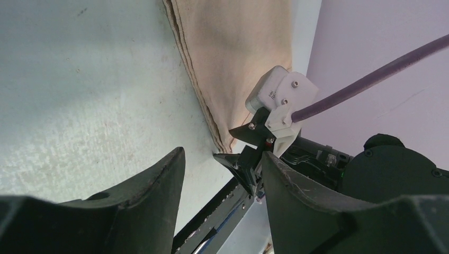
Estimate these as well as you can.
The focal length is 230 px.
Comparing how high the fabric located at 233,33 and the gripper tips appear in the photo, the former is higher.
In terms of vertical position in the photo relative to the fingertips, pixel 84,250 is further down.
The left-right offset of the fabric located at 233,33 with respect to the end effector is 0.012 m to the right.
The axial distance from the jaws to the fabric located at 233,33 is 0.188 m.
